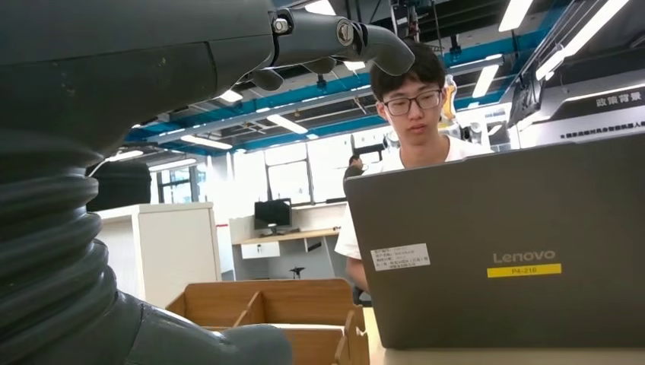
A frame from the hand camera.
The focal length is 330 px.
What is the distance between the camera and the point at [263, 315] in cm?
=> 31.0 cm
